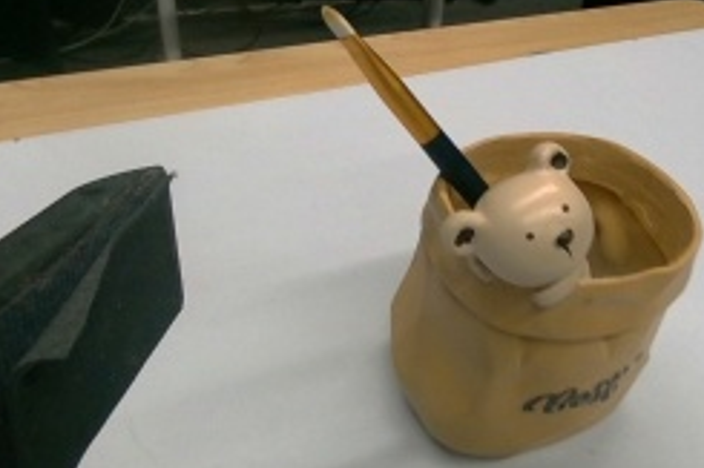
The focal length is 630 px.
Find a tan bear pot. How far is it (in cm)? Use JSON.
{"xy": [518, 368], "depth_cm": 16.5}
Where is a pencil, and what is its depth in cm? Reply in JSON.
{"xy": [455, 167], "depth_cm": 16.4}
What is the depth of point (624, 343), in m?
0.169
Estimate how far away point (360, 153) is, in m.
0.317
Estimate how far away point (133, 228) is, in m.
0.075
